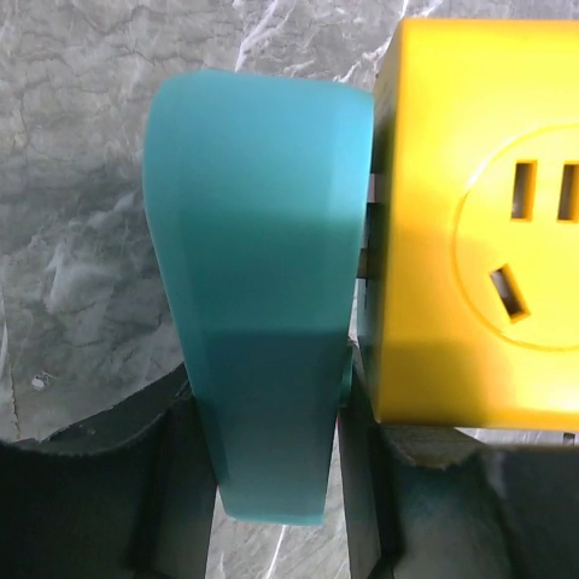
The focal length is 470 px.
Prompt: Suppose the yellow cube located at <525, 304> gets carried past the teal slab located at <257, 162> to its far side. Would it go right or left across the image?
Response: left

Prompt: If this shot were printed on clear film and looked at from the back, would the yellow cube located at <525, 304> appear on the left or right of the teal slab located at <257, 162>?
Response: left

